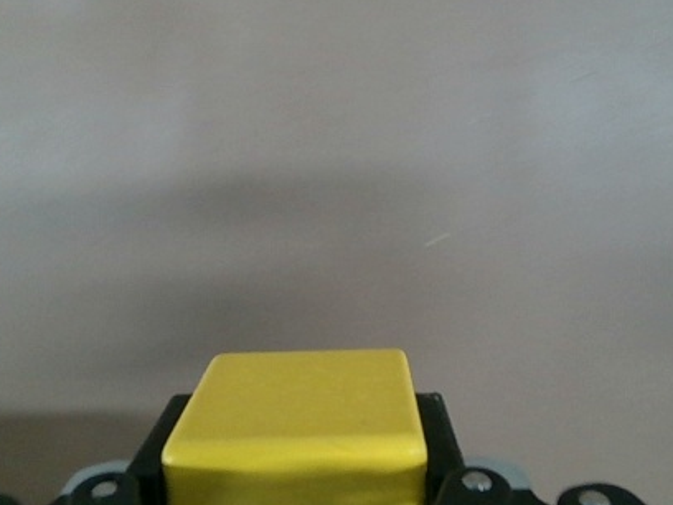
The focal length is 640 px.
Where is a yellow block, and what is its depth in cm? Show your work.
Location: (296, 453)
Endpoints: (164, 467), (424, 467)
Size in the image = 424 - 164 = 260 px
Actual size ≈ 5.1 cm
Depth = focal length × actual size / size in the image = 640 × 5.1 / 260 = 12.6 cm
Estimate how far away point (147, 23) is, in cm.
39.6
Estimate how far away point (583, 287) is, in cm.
37.6
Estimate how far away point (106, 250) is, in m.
0.408
